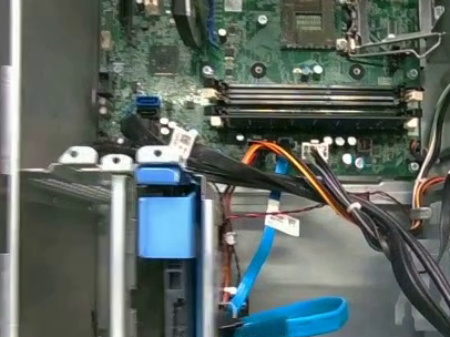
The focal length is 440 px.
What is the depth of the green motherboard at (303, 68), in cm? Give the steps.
Actual size: about 24.2 cm
Opposite edges: (101, 63), (420, 71)
Apparent size = sqrt((420 - 101)^2 + (71 - 63)^2) = 319 px
Depth = focal length * actual size / apparent size = 440 * 24.2 / 319 = 33.4 cm
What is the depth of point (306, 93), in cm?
32.7
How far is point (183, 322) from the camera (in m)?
0.195
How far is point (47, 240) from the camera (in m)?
0.253
